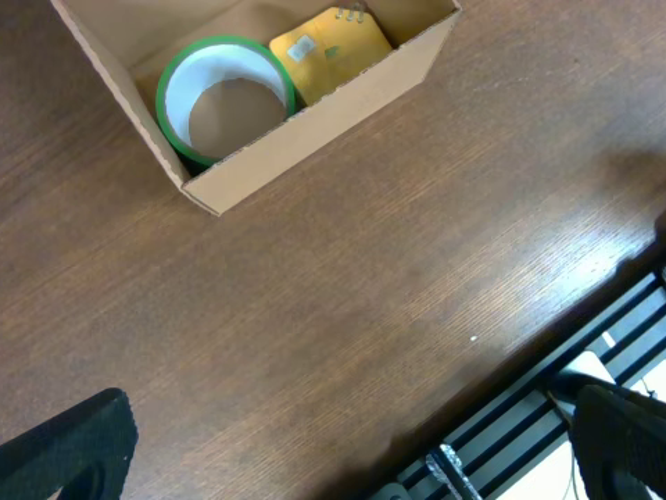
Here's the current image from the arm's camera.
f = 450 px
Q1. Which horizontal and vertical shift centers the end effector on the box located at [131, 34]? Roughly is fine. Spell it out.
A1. Left: six inches, up: three inches.

